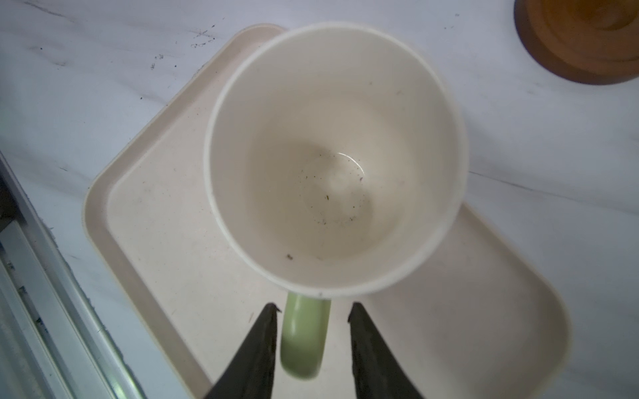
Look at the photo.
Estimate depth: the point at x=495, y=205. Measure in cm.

16.0 cm

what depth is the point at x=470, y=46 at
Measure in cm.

17.6 cm

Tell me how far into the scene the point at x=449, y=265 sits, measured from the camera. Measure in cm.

15.7 cm

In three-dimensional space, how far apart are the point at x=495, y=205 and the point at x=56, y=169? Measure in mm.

369 mm

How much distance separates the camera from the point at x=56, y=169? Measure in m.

0.203 m

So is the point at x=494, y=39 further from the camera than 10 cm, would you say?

yes

